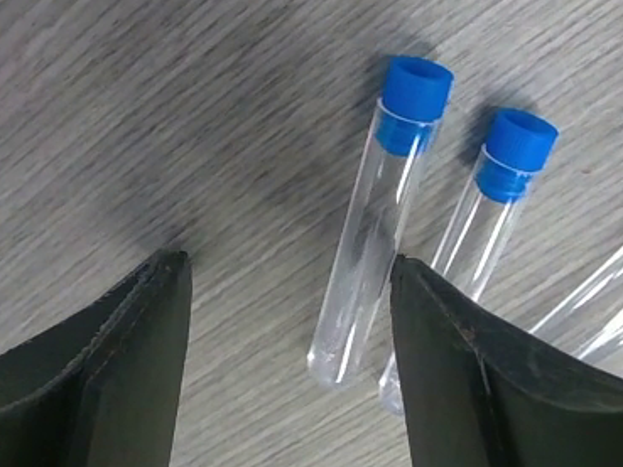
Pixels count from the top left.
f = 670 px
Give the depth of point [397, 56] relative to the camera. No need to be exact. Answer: 5in
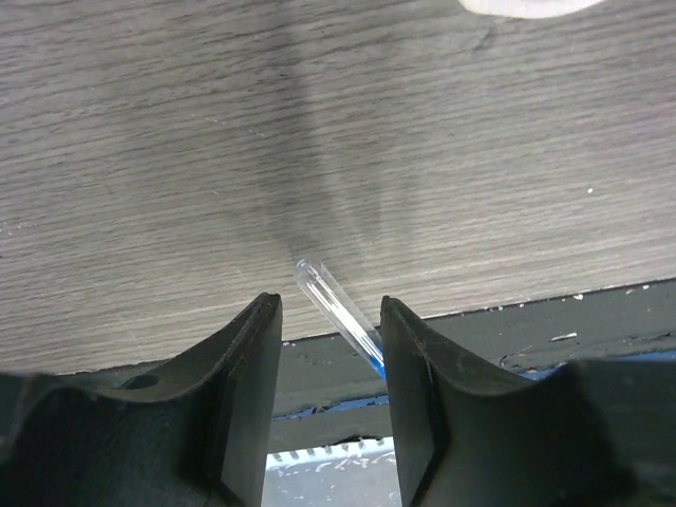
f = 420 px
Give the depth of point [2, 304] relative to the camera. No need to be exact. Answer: 6in
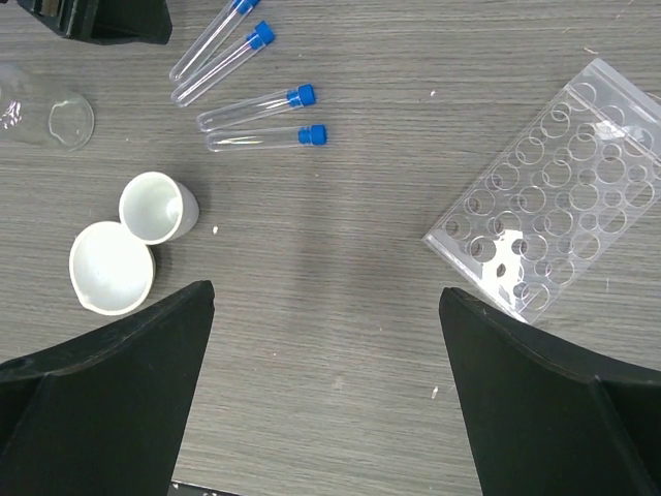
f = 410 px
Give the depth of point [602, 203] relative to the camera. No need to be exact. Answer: 10in
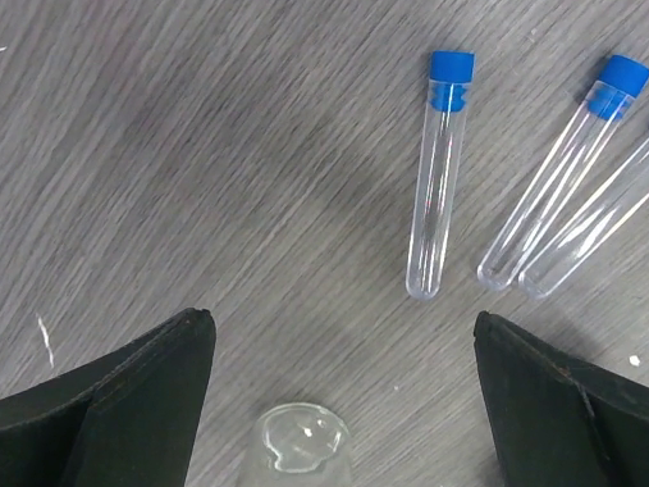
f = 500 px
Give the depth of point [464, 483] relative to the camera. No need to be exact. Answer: 9in
